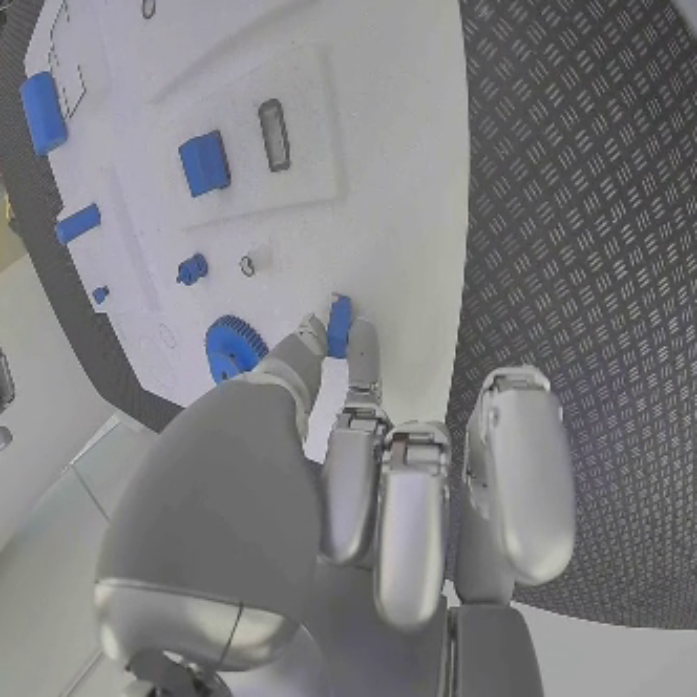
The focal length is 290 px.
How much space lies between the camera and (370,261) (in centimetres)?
12.7

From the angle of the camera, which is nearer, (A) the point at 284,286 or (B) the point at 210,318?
(A) the point at 284,286

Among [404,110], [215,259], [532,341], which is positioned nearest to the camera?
[404,110]

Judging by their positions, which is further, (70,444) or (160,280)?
(70,444)

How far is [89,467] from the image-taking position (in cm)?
109.3

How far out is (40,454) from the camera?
0.744 meters

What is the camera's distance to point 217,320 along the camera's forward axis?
175 mm

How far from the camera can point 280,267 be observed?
0.473 feet

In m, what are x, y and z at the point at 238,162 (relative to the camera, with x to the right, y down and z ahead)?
(-0.049, -0.073, 0.122)

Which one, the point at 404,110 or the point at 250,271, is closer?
the point at 404,110

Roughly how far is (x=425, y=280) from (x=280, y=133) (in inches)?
3.10

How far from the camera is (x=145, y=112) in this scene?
122 millimetres

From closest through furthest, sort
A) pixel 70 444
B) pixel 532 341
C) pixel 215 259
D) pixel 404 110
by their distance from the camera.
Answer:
pixel 404 110 < pixel 532 341 < pixel 215 259 < pixel 70 444

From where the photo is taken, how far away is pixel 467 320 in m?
0.134

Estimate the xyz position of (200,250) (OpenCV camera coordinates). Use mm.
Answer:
(-88, -51, 158)

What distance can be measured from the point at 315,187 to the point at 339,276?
3.5cm

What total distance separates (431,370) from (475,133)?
8.7 cm

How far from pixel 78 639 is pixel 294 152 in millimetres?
1326

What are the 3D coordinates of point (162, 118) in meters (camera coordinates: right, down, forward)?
(-0.096, -0.108, 0.121)

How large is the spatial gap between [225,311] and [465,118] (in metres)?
0.157

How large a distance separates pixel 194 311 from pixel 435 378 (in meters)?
0.165

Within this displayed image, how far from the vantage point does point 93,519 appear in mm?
864

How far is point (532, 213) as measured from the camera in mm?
102
